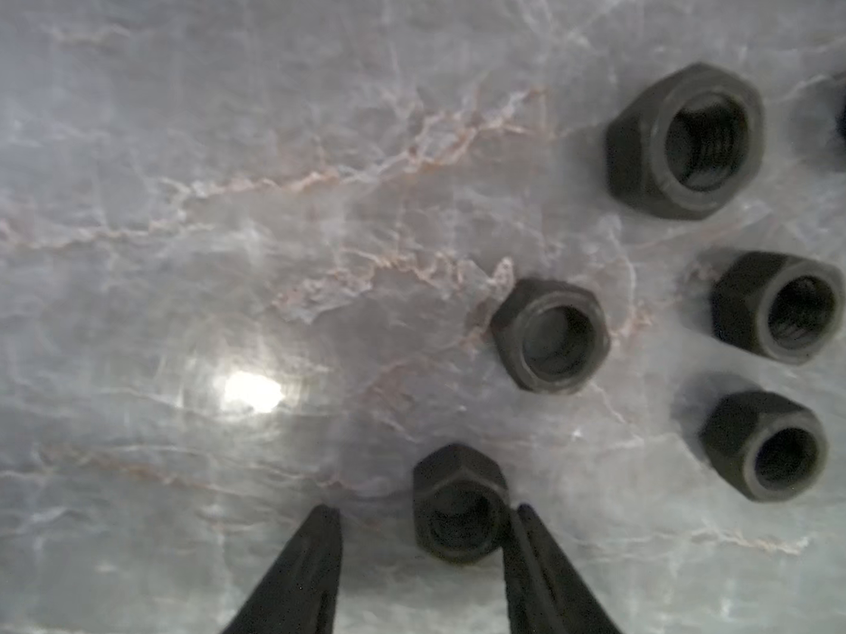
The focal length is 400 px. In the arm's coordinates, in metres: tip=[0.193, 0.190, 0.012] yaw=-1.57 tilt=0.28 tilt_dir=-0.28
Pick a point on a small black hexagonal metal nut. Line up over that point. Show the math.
Small black hexagonal metal nut: at (460, 500)
Going straight down, the gripper lands at: (418, 533)
Gap right in the image ≈ 0.010 m
Gap up in the image ≈ 0.009 m
Image right, in the arm's axes = (cos(yaw), sin(yaw)) = (cos(-1.57), sin(-1.57)) = (0.001, -1.000)
Image up, in the arm's axes = (-sin(yaw), cos(yaw)) = (1.000, 0.001)
Move = gap right × image right + gap up × image up = 0.010 × (0.001, -1.000) + 0.009 × (1.000, 0.001) = (0.009, -0.010) m
Goal = tip + move = (0.193, 0.190) + (0.009, -0.010) = (0.202, 0.180) m
Length of the move = √(0.009² + (-0.010)²) = 0.013 m
Lined up already (within 0.02 m)? 0.013 < 0.02, so yes
